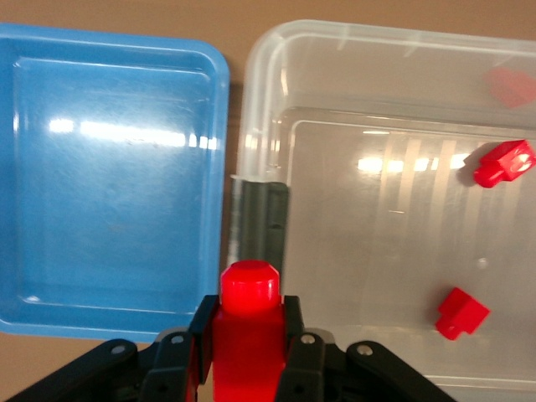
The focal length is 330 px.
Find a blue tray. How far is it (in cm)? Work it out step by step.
Location: (114, 119)
Edge pixels: (98, 338), (115, 34)
Size in the image = sqrt((115 - 98)^2 + (338 - 34)^2) = 304 px
Physical size ≈ 33.0 cm
Distance = focal length * physical size / size in the image = 330 * 33.0 / 304 = 35.8 cm
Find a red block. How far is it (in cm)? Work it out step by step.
Location: (462, 311)
Edge pixels: (444, 336), (473, 298)
Size in the image = sqrt((473 - 444)^2 + (336 - 298)^2) = 48 px
Physical size ≈ 5.8 cm
Distance = focal length * physical size / size in the image = 330 * 5.8 / 48 = 39.9 cm
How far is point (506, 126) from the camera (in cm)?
36.9
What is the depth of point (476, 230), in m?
0.39
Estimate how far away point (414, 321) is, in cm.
40.5
